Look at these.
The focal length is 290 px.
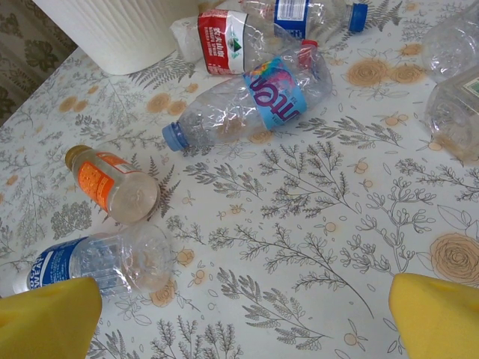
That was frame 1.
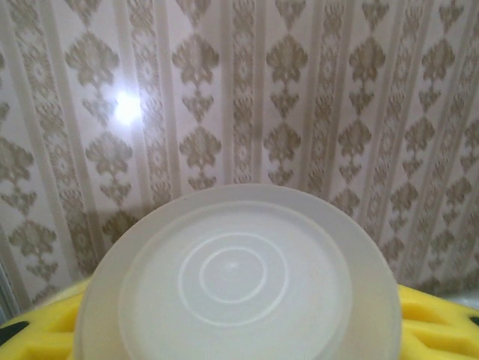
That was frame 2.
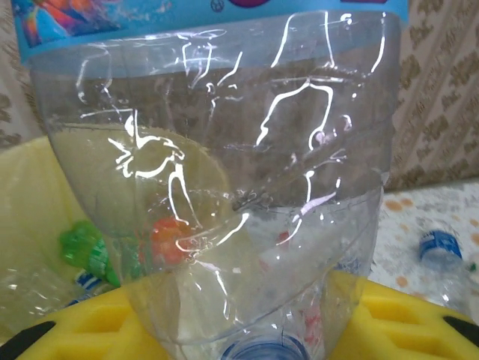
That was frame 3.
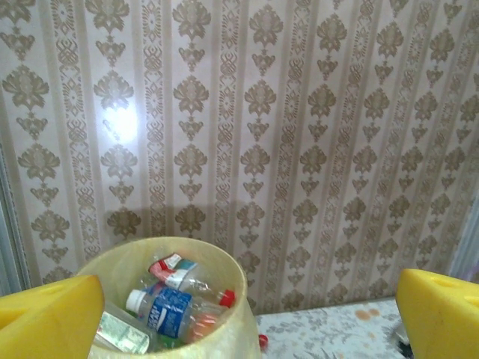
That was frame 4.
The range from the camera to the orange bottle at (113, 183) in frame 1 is 292 millimetres.
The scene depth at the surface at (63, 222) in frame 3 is 390 millimetres.
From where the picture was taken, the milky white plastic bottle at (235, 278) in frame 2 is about 69 millimetres away.
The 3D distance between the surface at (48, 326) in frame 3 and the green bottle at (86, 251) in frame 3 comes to 349 millimetres.
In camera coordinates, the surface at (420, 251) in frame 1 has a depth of 229 millimetres.
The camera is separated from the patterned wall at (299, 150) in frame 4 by 665 millimetres.
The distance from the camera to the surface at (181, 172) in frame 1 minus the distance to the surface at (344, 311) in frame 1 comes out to 129 millimetres.
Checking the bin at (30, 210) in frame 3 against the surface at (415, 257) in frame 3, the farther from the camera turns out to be the surface at (415, 257) in frame 3.
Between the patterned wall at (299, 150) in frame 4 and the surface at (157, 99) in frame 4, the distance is 325 millimetres.
